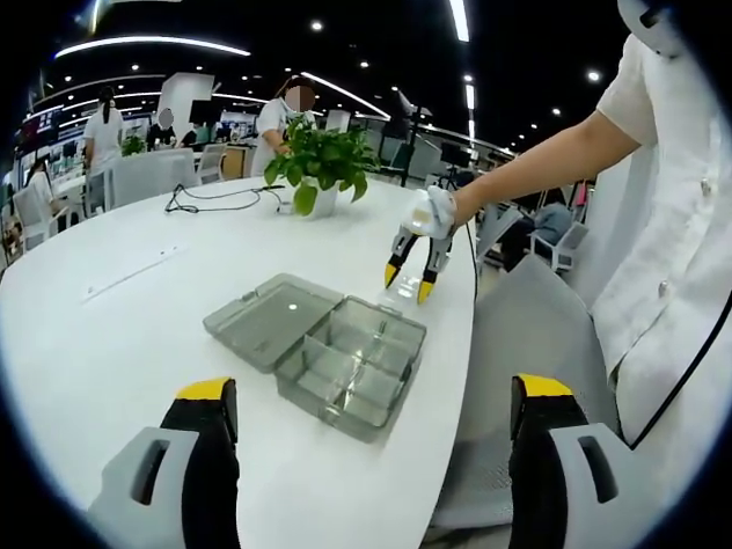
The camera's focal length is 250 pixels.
Say whether pixel (396, 474) sits closer to the lens than pixel (250, 256) does. Return a boolean. -> True
Say whether pixel (231, 352) sits closer to the lens than pixel (540, 294) does. Return a boolean. -> True
Say whether pixel (183, 224) sits closer to the lens than pixel (537, 238) does. Return a boolean. -> True
What is the depth value of pixel (197, 294) in mm? -> 318 millimetres.
If you stretched a string from pixel (396, 474) straight to pixel (540, 294), how long would it be in mm? -> 323 millimetres.
